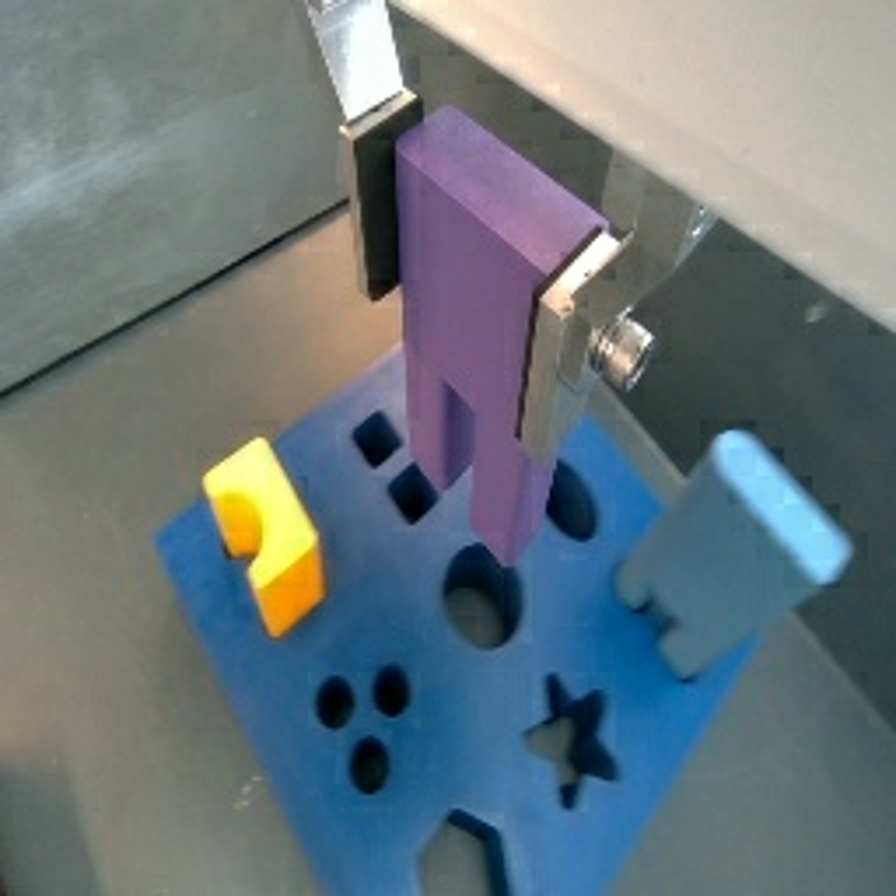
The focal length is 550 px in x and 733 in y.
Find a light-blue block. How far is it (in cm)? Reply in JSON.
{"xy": [743, 544], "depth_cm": 21.2}
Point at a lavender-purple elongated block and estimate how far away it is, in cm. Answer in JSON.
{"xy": [481, 225], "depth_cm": 11.9}
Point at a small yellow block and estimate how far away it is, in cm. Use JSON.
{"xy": [257, 509], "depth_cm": 23.6}
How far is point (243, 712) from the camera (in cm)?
24.6
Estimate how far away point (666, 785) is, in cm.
25.5
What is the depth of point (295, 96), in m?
0.419
